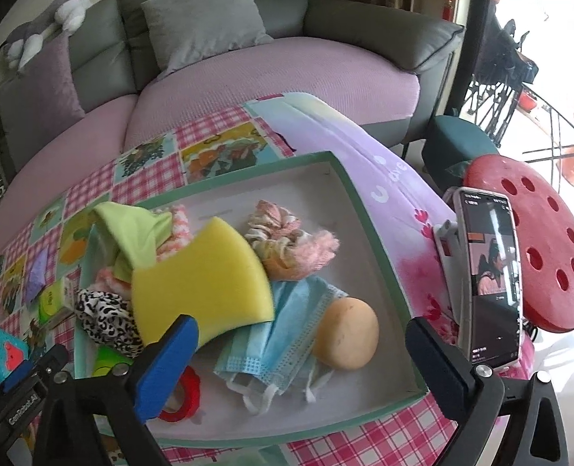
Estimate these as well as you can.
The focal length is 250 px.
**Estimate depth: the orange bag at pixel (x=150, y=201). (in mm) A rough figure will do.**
This image doesn't seem to have an orange bag in it.

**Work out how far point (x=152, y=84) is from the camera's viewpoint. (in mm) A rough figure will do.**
About 648 millimeters.

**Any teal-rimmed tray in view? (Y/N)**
Y.

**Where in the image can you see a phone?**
(x=489, y=282)

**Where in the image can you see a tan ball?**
(x=345, y=333)

